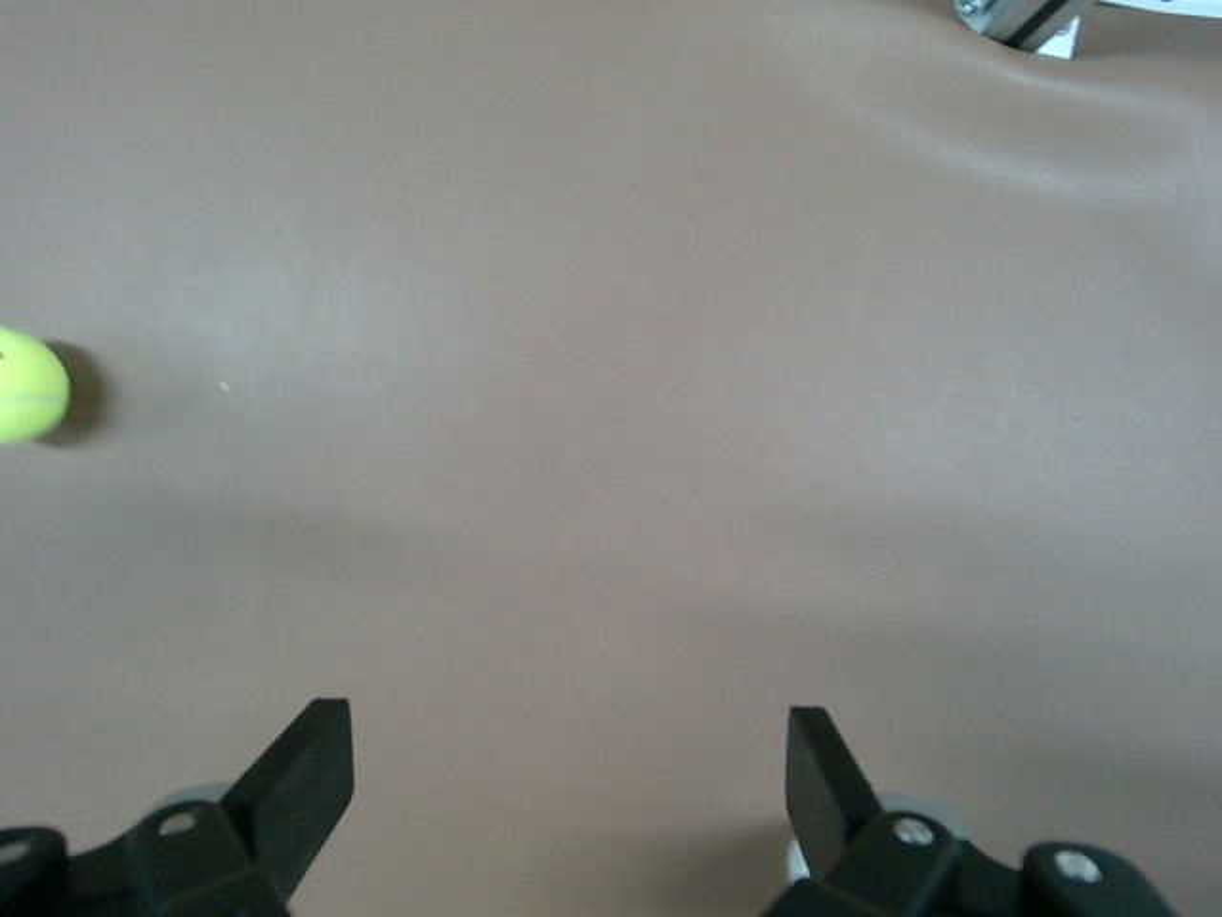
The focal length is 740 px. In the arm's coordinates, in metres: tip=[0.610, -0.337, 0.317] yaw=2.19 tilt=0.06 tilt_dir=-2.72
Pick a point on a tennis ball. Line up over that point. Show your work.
Tennis ball: at (31, 371)
Spot straight below the gripper: (596, 547)
Offset right in the image ≈ -0.330 m
Offset up in the image ≈ 0.116 m
Image right, in the arm's axes = (cos(yaw), sin(yaw)) = (cos(2.19), sin(2.19)) = (-0.580, 0.814)
Image up, in the arm's axes = (-sin(yaw), cos(yaw)) = (-0.814, -0.580)
Move = offset right * image right + offset up * image up = -0.330 * (-0.580, 0.814) + 0.116 * (-0.814, -0.580) = (0.097, -0.336) m
New position = tip + move = (0.610, -0.337) + (0.097, -0.336) = (0.707, -0.673) m
Distance to move = sqrt(0.097^2 + (-0.336)^2) = 0.350 m
Lined up before the move (within 0.02 m)? 0.350 >= 0.02, so no
